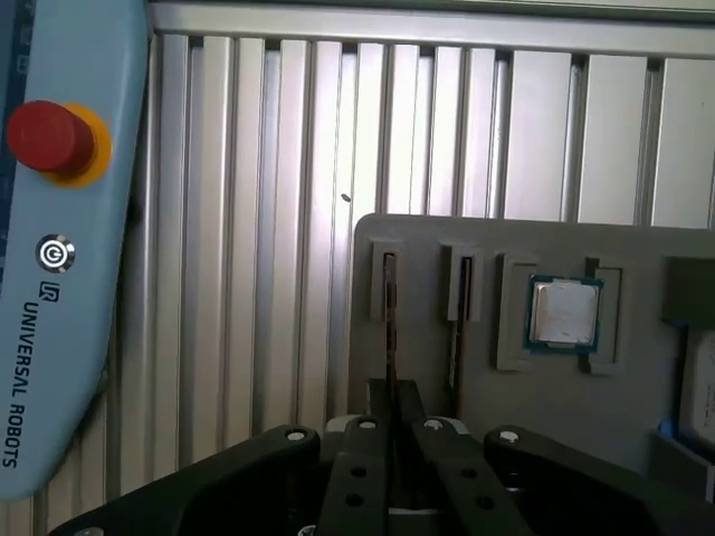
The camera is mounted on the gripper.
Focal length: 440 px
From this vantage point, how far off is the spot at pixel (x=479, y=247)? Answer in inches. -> ~8.8 in
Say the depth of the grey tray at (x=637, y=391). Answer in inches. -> ~9.0 in
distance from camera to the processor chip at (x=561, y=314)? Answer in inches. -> ~8.5 in
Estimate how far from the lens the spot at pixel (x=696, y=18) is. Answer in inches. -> ~8.9 in
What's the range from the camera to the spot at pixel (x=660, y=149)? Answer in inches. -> ~9.1 in
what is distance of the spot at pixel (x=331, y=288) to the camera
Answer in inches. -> ~9.2 in
